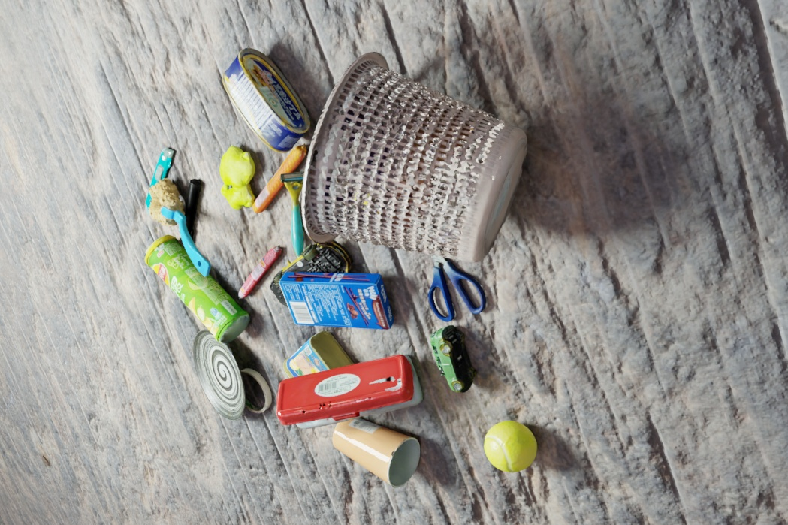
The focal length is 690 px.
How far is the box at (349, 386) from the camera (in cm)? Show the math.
Opposite edges: (276, 409), (418, 377)
Physical size parallel to the image plane ≈ 21.2 cm
Apparent size = √((418 − 276)² + (409 − 377)²) = 146 px
Distance from the camera = focal length × physical size / apparent size = 690 × 21.2 / 146 = 100.2 cm
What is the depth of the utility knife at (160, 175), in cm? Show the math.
Opposite edges: (171, 147), (148, 210)
Physical size parallel to the image plane ≈ 11.9 cm
Apparent size = √((171 − 148)² + (210 − 147)²) = 67 px
Distance from the camera = focal length × physical size / apparent size = 690 × 11.9 / 67 = 122.6 cm
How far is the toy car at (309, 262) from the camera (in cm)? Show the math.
Opposite edges: (271, 289), (346, 249)
Physical size parallel to the image plane ≈ 12.8 cm
Apparent size = √((346 − 271)² + (289 − 249)²) = 85 px
Distance from the camera = focal length × physical size / apparent size = 690 × 12.8 / 85 = 103.9 cm
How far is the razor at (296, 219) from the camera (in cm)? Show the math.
Opposite edges: (287, 173), (301, 254)
Physical size parallel to the image plane ≈ 12.3 cm
Apparent size = √((301 − 287)² + (254 − 173)²) = 82 px
Distance from the camera = focal length × physical size / apparent size = 690 × 12.3 / 82 = 103.5 cm
